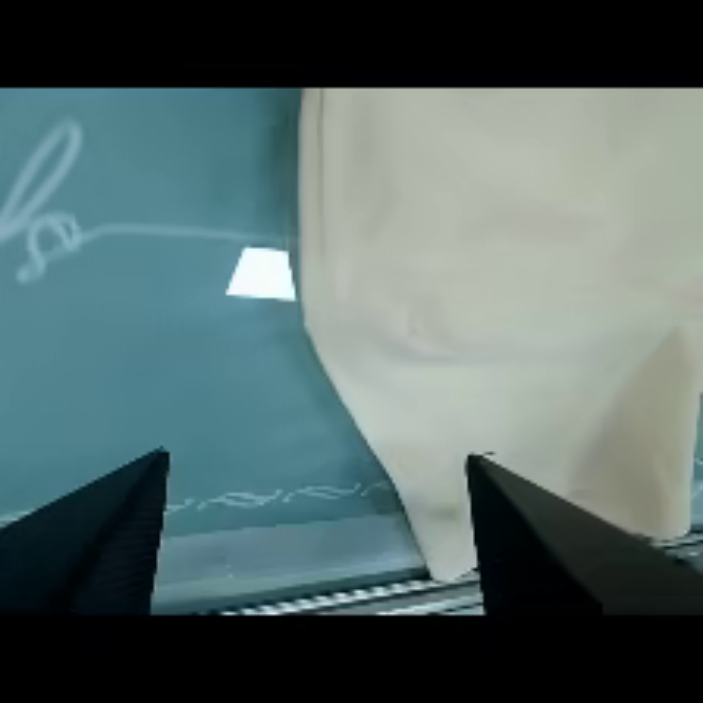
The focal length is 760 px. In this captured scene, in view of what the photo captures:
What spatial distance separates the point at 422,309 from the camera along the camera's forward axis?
26.6 centimetres
